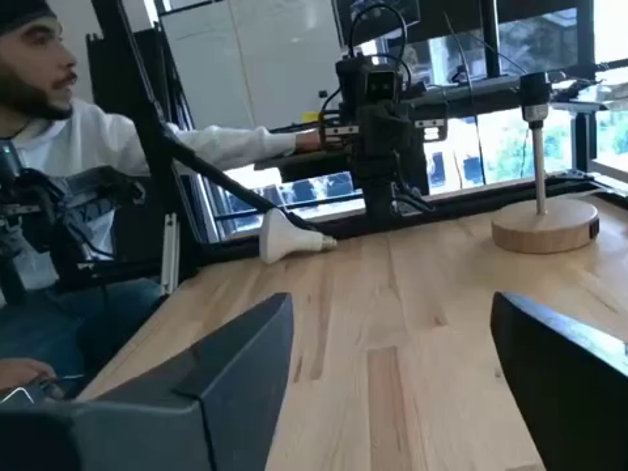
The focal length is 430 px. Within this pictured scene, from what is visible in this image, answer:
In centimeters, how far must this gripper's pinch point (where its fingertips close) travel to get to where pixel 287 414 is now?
29.0

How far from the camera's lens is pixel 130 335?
605 mm

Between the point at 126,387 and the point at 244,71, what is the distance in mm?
3020

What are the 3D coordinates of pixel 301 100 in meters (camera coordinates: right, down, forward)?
(-0.074, -0.892, 2.815)

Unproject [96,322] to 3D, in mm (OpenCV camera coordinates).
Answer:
(-412, 166, 849)

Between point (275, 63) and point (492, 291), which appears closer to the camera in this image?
point (492, 291)

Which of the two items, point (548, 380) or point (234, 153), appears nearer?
point (548, 380)

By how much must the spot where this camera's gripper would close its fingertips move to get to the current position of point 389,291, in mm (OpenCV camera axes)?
(74, 51, 421)

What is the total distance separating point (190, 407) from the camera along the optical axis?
0.057 metres

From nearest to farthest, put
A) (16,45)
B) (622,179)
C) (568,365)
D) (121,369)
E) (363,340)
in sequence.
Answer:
1. (568,365)
2. (363,340)
3. (121,369)
4. (16,45)
5. (622,179)

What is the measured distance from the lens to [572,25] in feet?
9.539

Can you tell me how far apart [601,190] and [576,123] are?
1.932 meters

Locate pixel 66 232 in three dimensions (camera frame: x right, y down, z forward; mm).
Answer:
(-457, -6, 833)

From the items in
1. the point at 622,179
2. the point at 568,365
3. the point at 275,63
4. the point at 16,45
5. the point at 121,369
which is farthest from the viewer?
the point at 275,63

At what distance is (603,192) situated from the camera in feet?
2.136

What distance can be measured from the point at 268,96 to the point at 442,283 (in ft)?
8.456

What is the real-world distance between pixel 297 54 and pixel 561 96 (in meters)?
1.600

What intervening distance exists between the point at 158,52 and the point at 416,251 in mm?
2848

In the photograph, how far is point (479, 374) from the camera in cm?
34.5

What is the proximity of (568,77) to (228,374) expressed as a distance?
3.739m

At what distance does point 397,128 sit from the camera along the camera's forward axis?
0.534 metres

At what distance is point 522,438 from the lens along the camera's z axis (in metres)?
0.274

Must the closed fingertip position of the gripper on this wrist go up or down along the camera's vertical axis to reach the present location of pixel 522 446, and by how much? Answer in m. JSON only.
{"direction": "down", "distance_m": 0.122}

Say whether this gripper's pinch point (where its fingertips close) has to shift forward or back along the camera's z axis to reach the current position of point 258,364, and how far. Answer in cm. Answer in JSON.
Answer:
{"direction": "back", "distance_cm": 2.9}

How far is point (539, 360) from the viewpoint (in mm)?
78

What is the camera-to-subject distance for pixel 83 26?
9.960 ft
